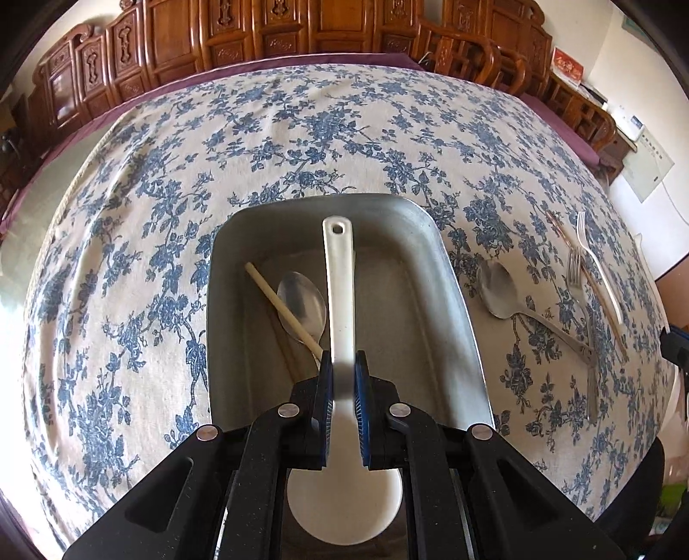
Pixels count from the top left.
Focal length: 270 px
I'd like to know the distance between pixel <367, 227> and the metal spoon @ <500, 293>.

Roughly 119 millimetres

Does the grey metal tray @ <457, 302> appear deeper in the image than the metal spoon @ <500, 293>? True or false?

False

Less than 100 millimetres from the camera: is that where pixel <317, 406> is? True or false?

True

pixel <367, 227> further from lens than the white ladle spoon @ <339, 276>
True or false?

True

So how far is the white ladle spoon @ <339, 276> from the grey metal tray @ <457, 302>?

Roughly 59 millimetres

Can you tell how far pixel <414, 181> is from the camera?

Roughly 231 millimetres

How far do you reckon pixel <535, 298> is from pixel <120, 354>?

Roughly 343 millimetres

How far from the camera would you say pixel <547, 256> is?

Roughly 209 millimetres

